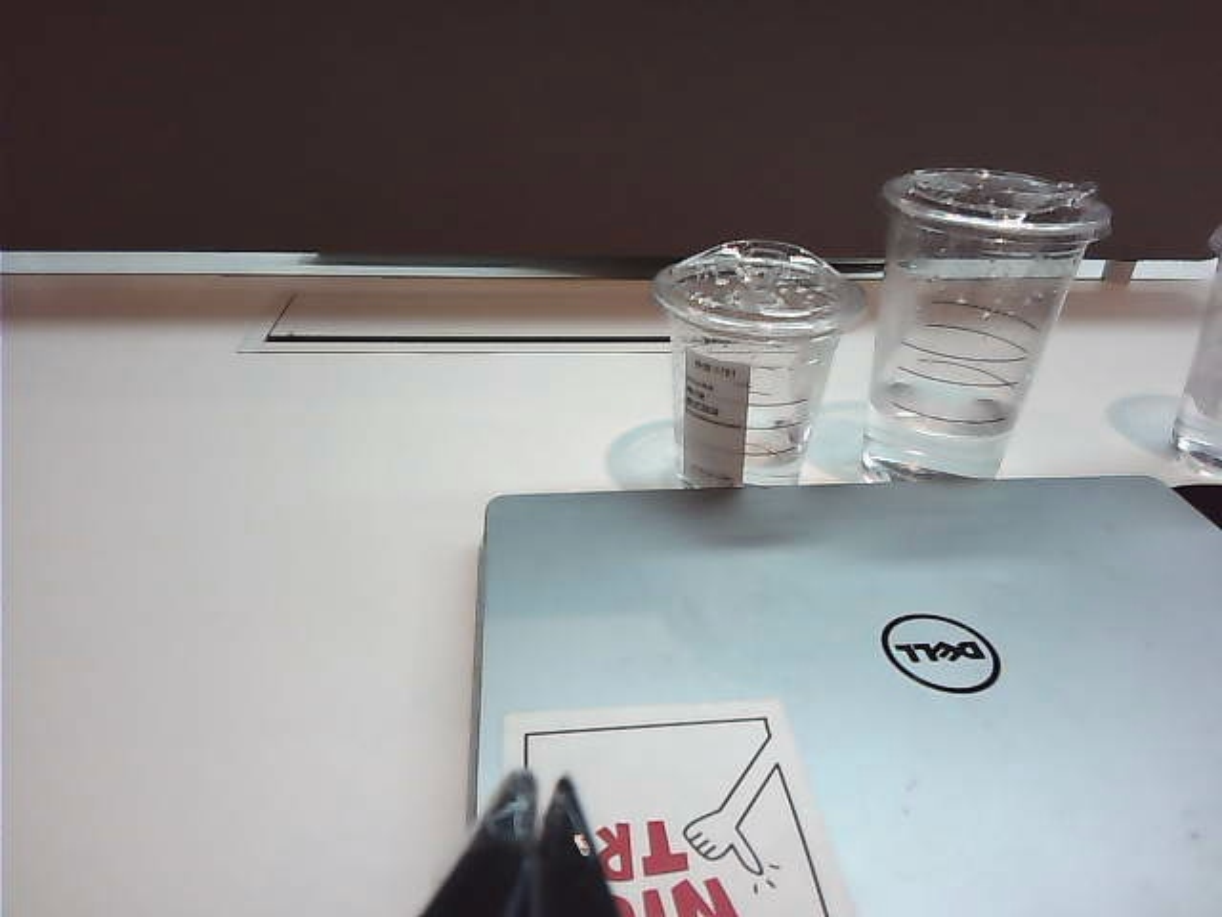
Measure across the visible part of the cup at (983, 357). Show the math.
True size ~ 14.2 cm
Edges: (974, 477), (998, 172)
Size in the image = sqrt((998 - 974)**2 + (477 - 172)**2) = 306 px
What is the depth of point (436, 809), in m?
0.269
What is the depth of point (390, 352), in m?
0.568
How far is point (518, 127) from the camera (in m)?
0.632
